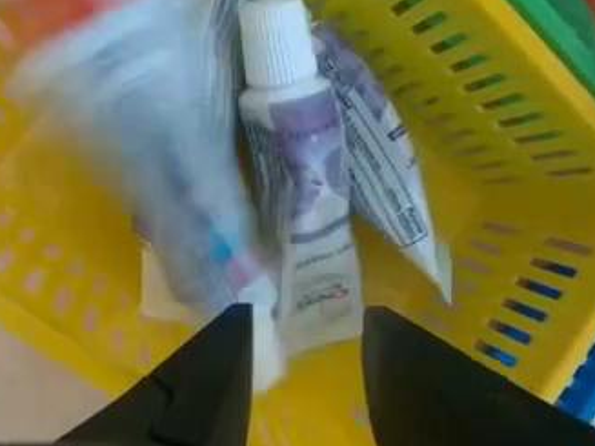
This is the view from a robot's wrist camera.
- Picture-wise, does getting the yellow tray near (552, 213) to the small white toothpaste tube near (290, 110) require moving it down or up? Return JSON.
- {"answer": "up"}
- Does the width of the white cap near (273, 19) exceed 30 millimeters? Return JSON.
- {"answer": false}
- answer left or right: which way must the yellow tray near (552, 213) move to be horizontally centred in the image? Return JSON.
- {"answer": "left"}
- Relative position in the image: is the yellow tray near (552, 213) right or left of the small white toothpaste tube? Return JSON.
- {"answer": "right"}
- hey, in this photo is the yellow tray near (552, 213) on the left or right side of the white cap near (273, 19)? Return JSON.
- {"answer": "right"}
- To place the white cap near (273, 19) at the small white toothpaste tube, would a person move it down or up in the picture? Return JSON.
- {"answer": "down"}
